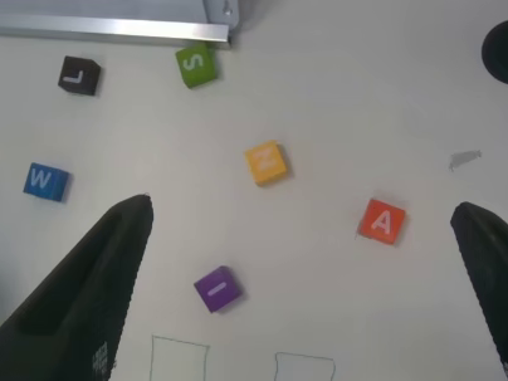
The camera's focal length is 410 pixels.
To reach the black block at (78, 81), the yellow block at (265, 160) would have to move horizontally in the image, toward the left.
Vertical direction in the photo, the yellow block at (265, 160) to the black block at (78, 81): up.
